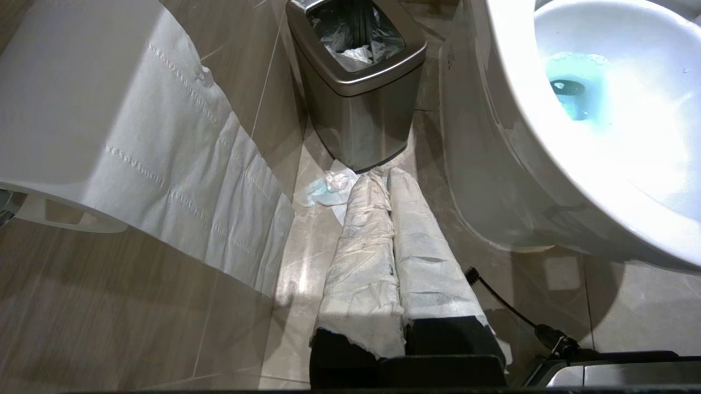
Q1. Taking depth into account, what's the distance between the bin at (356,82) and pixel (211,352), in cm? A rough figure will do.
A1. It's about 44cm.

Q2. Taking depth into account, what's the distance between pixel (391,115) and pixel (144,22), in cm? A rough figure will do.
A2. It's about 53cm.

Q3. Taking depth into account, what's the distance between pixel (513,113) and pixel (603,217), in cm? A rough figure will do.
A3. It's about 14cm.

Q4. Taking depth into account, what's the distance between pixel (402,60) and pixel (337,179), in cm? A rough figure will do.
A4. It's about 34cm.

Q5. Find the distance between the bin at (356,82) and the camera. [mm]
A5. Maybe 560mm.

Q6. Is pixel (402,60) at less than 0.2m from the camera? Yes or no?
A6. No.

